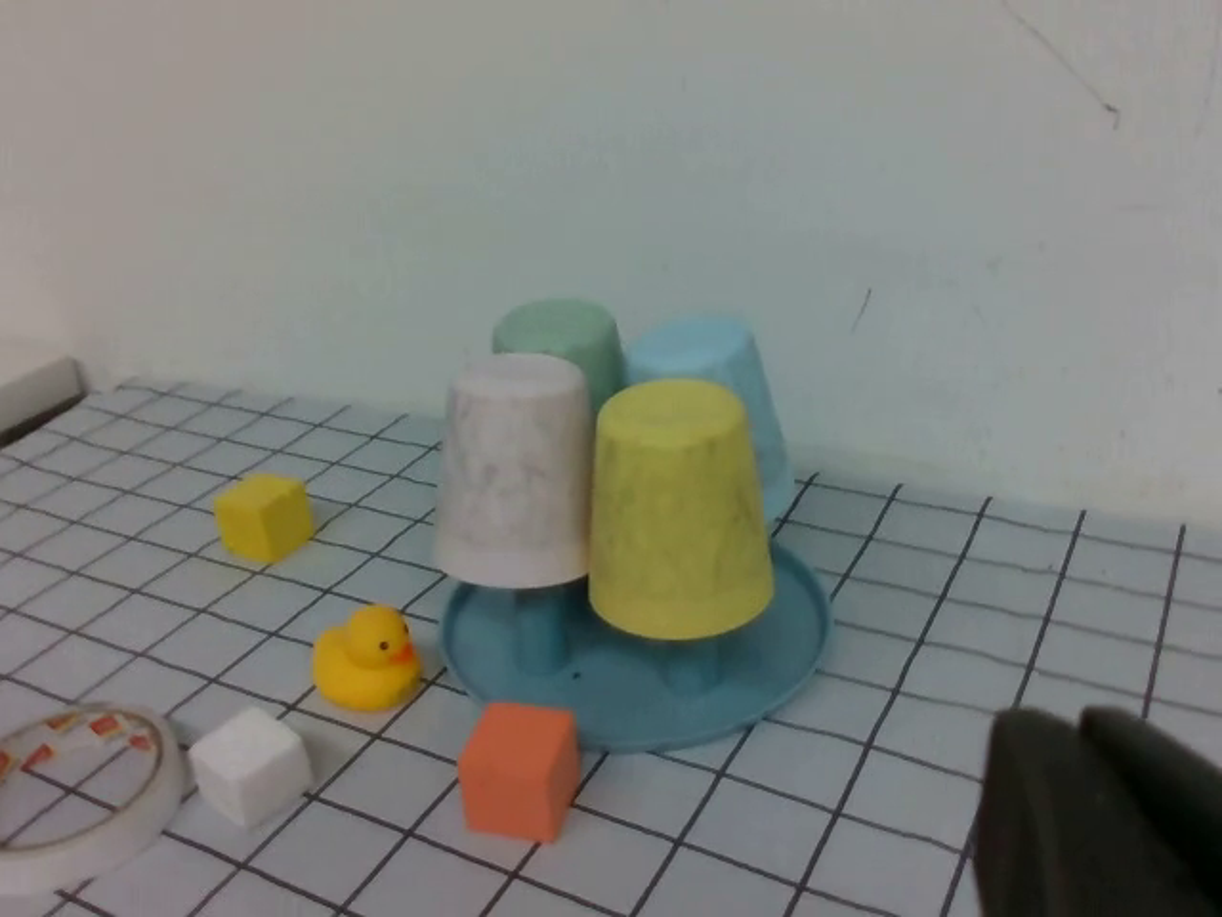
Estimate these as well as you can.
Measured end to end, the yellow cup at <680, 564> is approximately 9 cm.
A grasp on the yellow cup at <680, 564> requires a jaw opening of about 6 cm.
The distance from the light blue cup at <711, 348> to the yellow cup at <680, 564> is 10 cm.
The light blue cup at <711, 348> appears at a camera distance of 45 cm.
